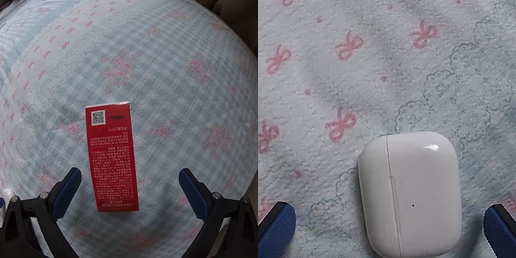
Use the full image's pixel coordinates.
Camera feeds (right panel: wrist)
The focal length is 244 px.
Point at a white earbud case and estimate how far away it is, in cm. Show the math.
Position in the image: (410, 194)
Opposite edges: (361, 200), (460, 192)
Size in the image = sqrt((460 - 361)^2 + (200 - 192)^2) = 99 px
Actual size ≈ 4.2 cm
Distance = focal length * actual size / size in the image = 244 * 4.2 / 99 = 10.4 cm
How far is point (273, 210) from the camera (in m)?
0.096
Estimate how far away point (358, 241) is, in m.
0.109
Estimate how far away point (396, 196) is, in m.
0.097
